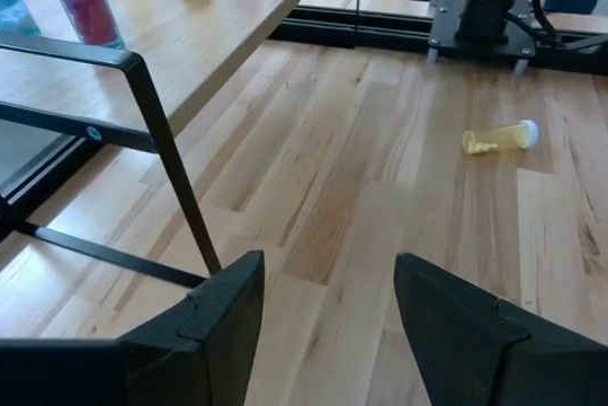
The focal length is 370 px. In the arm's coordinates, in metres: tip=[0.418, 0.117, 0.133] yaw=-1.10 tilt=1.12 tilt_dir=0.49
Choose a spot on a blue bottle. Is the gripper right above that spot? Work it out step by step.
Blue bottle: at (6, 18)
Going straight down, the gripper lands at: (333, 405)
Gap right in the picture: about -0.185 m
Gap up in the picture: about 0.167 m
Picture right, in the arm's axes = (cos(yaw), sin(yaw)) = (cos(-1.10), sin(-1.10)) = (0.454, -0.891)
Picture up, in the arm's axes = (-sin(yaw), cos(yaw)) = (0.891, 0.454)
Move = gap right * picture right + gap up * picture up = -0.185 * (0.454, -0.891) + 0.167 * (0.891, 0.454) = (0.065, 0.241) m
Goal = tip + move = (0.418, 0.117) + (0.065, 0.241) = (0.483, 0.358) m
Length of the move = sqrt(0.065^2 + 0.241^2) = 0.250 m
Lined up (within 0.02 m)? 0.250 >= 0.02, so no
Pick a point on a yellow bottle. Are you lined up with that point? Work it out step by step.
Yellow bottle: at (515, 137)
Going straight down, the gripper lands at: (333, 405)
Gap right in the picture: about 0.185 m
Gap up in the picture: about 0.222 m
Picture right, in the arm's axes = (cos(yaw), sin(yaw)) = (cos(-1.10), sin(-1.10)) = (0.454, -0.891)
Picture up, in the arm's axes = (-sin(yaw), cos(yaw)) = (0.891, 0.454)
Move = gap right * picture right + gap up * picture up = 0.185 * (0.454, -0.891) + 0.222 * (0.891, 0.454) = (0.282, -0.064) m
Goal = tip + move = (0.418, 0.117) + (0.282, -0.064) = (0.700, 0.053) m
Length of the move = sqrt(0.282^2 + (-0.064)^2) = 0.289 m
Lined up (within 0.02 m)? 0.289 >= 0.02, so no
